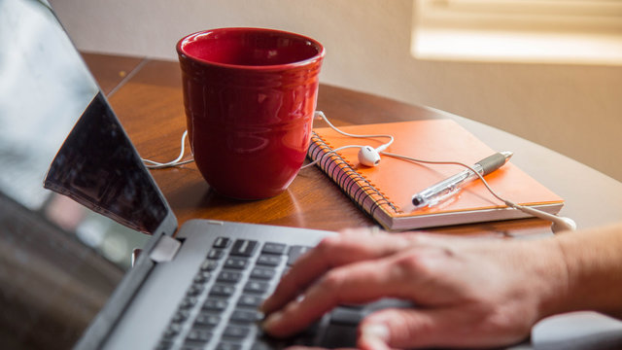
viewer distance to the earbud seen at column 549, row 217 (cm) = 53.6
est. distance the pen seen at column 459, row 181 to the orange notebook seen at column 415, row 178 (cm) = 3.1
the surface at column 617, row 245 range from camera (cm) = 48.1
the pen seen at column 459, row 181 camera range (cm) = 56.2
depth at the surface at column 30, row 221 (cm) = 43.0
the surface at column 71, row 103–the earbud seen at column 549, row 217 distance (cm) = 30.1
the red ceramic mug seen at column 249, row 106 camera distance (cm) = 51.8
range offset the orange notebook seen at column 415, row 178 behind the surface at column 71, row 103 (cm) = 8.2
